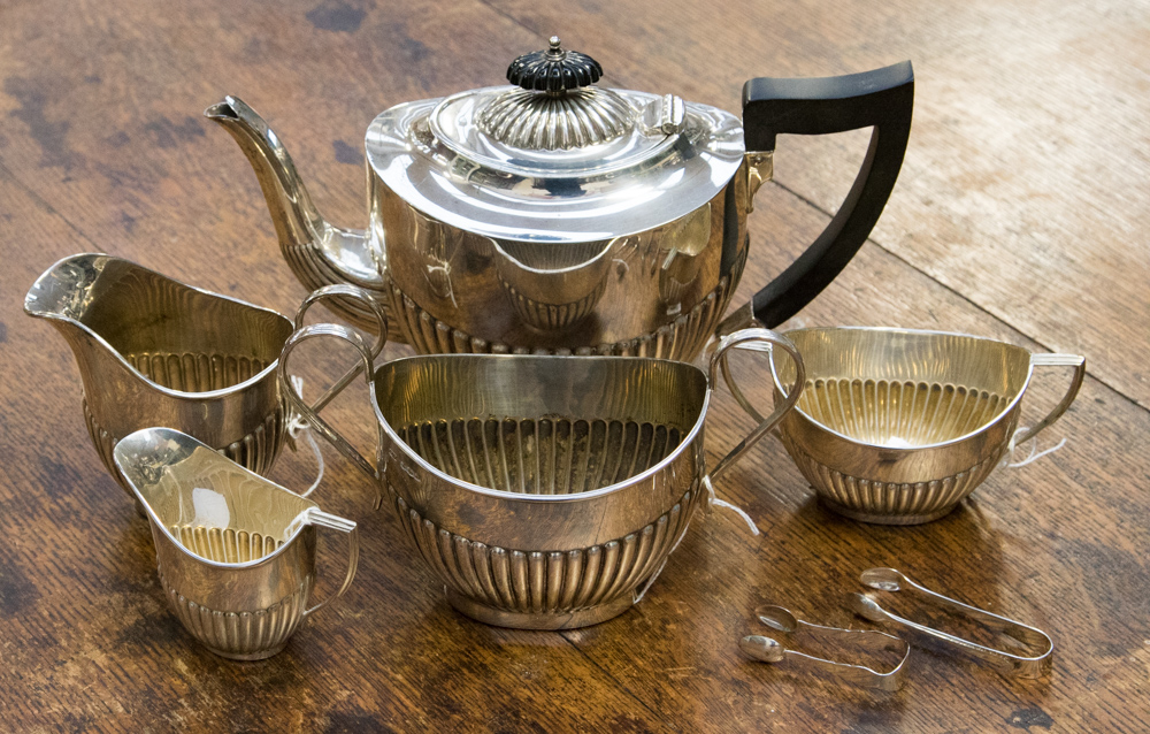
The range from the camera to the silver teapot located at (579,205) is 0.66 m.
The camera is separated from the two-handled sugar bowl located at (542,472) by 0.70 m.
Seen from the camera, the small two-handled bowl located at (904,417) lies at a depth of 0.74 m.
